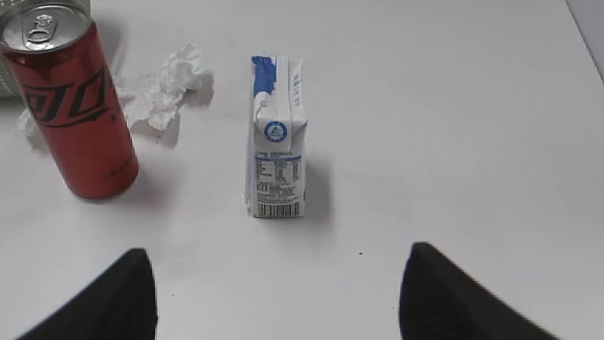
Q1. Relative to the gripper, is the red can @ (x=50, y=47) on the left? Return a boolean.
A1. True

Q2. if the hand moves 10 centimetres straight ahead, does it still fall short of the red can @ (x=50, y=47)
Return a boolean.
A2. True

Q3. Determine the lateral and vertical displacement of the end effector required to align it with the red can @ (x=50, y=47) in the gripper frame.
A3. Left by 12.5 centimetres / up by 2.3 centimetres

